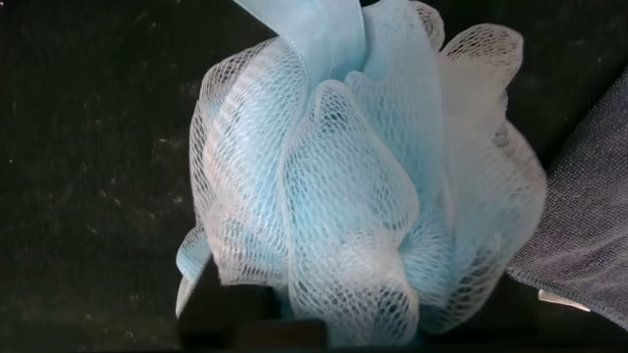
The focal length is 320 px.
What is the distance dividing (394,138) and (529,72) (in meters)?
0.10

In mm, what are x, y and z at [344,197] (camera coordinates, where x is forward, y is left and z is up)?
(68, -8, -5)

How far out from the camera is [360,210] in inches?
2.69

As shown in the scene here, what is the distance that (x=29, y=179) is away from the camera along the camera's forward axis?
0.15 metres

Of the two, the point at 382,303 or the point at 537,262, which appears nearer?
the point at 382,303

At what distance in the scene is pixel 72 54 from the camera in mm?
129

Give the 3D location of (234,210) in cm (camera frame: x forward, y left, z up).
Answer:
(7.3, 1.7, -0.8)

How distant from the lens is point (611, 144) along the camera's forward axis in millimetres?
128

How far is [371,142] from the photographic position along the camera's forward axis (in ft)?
0.23

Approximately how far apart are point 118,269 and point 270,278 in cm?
14.5

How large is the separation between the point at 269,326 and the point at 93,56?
131 mm

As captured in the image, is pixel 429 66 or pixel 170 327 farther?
pixel 170 327

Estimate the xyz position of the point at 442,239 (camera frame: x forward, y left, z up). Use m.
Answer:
(0.070, -0.030, -0.014)

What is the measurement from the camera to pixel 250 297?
0.227 ft

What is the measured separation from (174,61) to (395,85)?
98 millimetres

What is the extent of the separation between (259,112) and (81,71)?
0.348 ft

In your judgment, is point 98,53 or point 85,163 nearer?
point 98,53

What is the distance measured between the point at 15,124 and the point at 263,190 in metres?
0.14

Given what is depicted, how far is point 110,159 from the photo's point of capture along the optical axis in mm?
149

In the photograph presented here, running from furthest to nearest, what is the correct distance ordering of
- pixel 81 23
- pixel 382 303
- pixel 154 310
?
1. pixel 154 310
2. pixel 81 23
3. pixel 382 303

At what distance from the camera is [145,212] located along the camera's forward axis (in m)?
0.16

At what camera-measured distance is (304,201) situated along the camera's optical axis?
6.9 centimetres

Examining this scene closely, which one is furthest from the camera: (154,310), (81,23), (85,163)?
(154,310)
